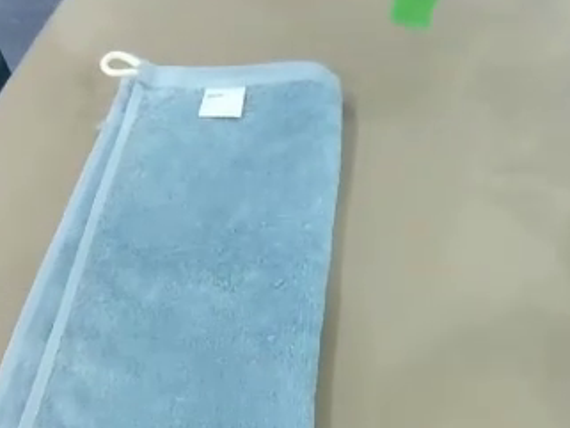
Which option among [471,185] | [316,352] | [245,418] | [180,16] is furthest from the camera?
[180,16]

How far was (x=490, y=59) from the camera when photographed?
0.55 meters

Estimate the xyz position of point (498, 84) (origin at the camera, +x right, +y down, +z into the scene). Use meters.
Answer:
(0.181, -0.116, 0.529)

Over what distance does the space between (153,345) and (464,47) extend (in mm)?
389

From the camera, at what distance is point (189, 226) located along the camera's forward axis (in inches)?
16.13

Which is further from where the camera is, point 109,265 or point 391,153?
point 391,153

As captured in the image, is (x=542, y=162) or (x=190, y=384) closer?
(x=190, y=384)

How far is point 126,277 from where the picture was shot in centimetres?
38.3

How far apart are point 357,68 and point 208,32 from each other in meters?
0.14

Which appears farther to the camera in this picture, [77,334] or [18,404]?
[77,334]

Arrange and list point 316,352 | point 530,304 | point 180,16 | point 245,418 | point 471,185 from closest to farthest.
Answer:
point 245,418, point 316,352, point 530,304, point 471,185, point 180,16

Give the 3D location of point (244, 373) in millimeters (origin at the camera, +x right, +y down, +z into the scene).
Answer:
(-23, 87, 346)

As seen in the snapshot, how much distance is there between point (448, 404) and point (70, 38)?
44.4 centimetres

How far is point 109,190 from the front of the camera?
428mm

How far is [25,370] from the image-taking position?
34.2 cm

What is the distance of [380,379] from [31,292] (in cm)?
21.7

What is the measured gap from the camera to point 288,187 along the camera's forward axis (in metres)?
0.43

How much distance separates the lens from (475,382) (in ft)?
1.15

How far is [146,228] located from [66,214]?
5.9cm

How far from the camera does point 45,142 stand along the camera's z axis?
461 mm

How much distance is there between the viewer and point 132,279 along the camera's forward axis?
1.256 feet

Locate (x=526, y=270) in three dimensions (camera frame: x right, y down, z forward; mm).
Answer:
(159, 35, 403)

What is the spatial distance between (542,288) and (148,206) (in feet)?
0.86
